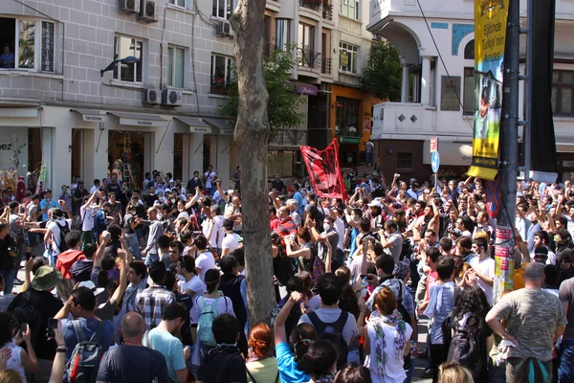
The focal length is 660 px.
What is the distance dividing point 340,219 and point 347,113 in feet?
98.0

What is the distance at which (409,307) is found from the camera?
6.95 metres

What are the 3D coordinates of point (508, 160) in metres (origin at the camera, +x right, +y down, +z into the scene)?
(2.27, -0.32, 6.79)

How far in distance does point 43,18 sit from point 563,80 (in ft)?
68.4

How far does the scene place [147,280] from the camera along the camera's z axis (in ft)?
23.9

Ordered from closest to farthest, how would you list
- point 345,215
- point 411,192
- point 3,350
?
point 3,350 < point 345,215 < point 411,192

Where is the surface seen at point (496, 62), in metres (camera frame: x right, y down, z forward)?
(2.15, -1.32, 6.80)

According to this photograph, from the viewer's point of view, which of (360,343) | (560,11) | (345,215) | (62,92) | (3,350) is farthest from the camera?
(560,11)

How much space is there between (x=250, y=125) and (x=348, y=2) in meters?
35.4

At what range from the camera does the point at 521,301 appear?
564 cm

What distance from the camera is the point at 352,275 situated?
8.73m

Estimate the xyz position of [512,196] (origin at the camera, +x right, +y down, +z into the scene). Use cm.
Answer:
(231, 5, 679)

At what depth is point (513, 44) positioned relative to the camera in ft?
22.1

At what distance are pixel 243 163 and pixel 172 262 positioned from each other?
274 cm

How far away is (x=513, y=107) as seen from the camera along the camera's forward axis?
6.75m

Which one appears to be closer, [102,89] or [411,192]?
[411,192]

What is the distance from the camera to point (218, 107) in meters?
29.1

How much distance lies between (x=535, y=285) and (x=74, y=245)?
5936 millimetres

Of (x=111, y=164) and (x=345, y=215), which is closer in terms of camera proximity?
(x=345, y=215)

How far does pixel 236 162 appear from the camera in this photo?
102ft

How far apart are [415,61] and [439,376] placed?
92.1 feet

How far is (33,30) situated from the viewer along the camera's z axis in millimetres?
21531
